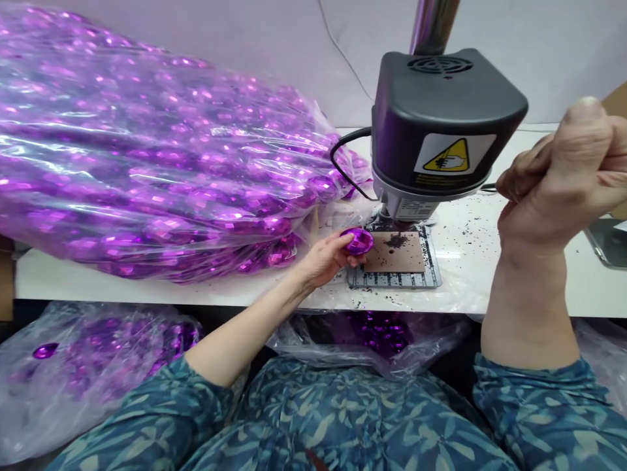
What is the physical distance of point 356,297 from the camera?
0.379 metres

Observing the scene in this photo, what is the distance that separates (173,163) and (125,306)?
3.214ft

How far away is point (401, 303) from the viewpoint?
0.353 meters

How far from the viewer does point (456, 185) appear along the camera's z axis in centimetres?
12.9

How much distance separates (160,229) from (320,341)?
405 mm

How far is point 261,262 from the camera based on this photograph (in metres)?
0.419

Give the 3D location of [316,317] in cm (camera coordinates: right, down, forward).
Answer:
(1.2, 26.7, 51.5)

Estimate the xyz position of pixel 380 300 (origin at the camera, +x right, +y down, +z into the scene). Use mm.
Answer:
(123, 160, 364)

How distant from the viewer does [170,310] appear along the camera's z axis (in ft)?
3.165

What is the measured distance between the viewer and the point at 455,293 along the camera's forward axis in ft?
1.105

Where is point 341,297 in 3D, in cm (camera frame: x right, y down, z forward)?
(5.4, 15.5, 38.4)

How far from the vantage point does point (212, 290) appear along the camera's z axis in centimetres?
46.6

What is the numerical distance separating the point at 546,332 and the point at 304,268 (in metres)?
0.278

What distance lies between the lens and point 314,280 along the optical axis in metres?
0.314

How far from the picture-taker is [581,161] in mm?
85
